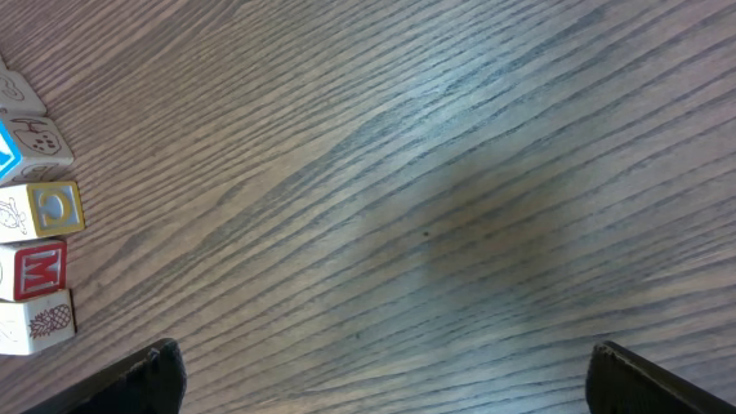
Question: Tearing strips off a print of this image starting at its top, which of the red-line drawing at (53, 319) or the blue-faced cube at (21, 148) is torn away first? Format: JSON
Answer: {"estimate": "the blue-faced cube"}

Question: Which edge of the image, right or left, is the gripper closer to than the red-line drawing is? Format: JSON
Answer: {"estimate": "right"}

Question: Would it be wrong to say the gripper is to the left of the blue-faced cube at (21, 148) in the wrist camera image? Format: JSON
Answer: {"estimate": "yes"}

Question: To bring the red-line drawing to the middle of the view, should the image content be dragged left or right? Format: JSON
Answer: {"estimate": "right"}

Question: When listing objects in order starting from the image's right edge, does the blue-faced cube at (21, 148) come after or before the gripper? Format: JSON
Answer: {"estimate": "after"}

Question: Discarding the one that sits higher in the picture, which of the blue-faced cube at (21, 148) or the red-line drawing is kept? Format: JSON
Answer: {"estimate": "the red-line drawing"}

